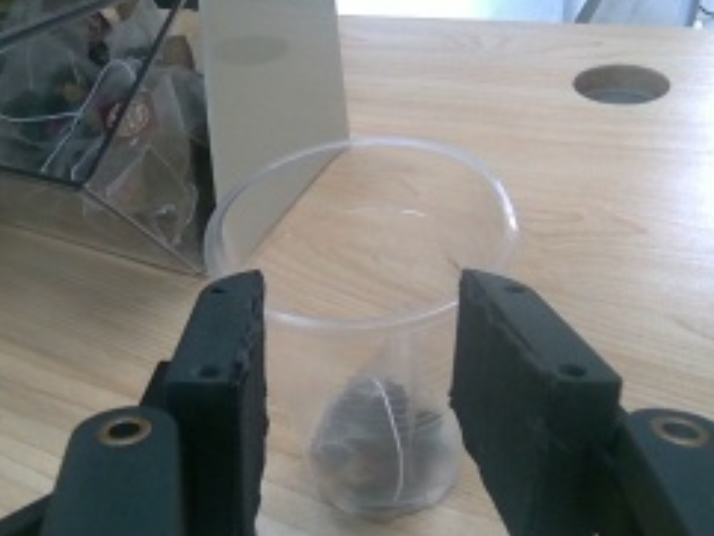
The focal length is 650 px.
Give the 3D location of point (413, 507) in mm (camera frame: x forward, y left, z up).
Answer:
(189, -16, -71)

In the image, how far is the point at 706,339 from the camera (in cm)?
23.3

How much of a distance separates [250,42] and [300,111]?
0.053 m

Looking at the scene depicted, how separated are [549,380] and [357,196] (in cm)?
11.7

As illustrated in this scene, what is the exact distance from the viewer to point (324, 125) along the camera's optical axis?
0.328 meters

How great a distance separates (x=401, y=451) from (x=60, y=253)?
0.220m

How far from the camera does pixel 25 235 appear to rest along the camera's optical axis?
0.321 m

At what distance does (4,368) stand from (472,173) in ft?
0.666

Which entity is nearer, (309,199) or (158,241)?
(309,199)

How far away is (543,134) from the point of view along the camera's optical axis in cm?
34.6

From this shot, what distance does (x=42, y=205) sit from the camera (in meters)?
0.263

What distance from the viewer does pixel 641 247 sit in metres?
0.272

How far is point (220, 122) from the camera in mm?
250

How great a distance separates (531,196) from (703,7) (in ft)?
6.280

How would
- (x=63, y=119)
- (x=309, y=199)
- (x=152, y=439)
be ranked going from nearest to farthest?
(x=152, y=439), (x=309, y=199), (x=63, y=119)

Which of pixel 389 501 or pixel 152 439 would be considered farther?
pixel 389 501

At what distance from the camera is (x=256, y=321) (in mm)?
91

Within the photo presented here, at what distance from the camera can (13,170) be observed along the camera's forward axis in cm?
21.6

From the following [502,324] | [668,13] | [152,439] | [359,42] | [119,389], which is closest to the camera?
[152,439]

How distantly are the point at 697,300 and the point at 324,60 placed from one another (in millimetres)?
193

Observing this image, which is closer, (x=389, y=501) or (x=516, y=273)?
(x=389, y=501)

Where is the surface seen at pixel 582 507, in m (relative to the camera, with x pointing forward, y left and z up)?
(0.079, -0.027, -0.029)

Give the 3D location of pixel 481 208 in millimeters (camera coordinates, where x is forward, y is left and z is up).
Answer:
(165, -31, 15)
